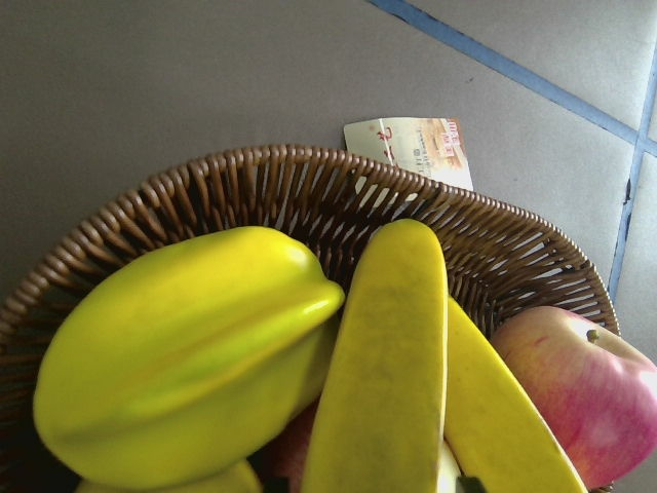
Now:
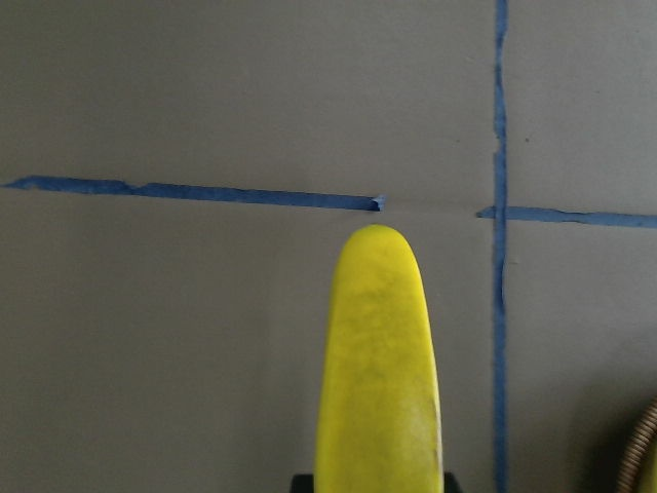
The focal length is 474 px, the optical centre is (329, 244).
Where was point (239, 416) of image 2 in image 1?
out of view
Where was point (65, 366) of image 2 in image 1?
out of view
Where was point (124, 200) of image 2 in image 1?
out of view
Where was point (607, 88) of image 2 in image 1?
out of view
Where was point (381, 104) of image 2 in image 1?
out of view
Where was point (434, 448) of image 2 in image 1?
moved
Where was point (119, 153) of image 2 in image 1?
out of view
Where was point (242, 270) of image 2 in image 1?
out of view
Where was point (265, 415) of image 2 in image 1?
out of view
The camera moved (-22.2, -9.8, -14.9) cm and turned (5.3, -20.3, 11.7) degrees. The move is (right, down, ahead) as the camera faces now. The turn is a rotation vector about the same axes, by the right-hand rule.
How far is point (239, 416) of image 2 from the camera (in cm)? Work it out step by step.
Same point in image 1: out of view, so can't triangulate
Estimated depth: about 32.8 cm
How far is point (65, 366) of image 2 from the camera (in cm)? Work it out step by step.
Same point in image 1: out of view, so can't triangulate
Estimated depth: about 32.0 cm
